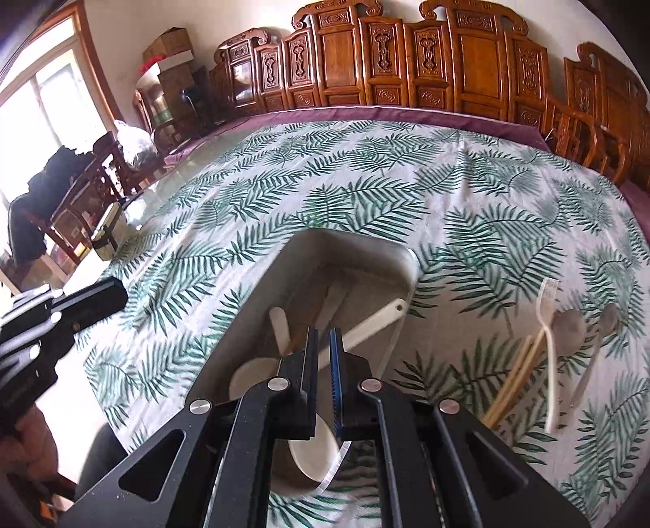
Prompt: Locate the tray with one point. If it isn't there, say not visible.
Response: (410, 264)

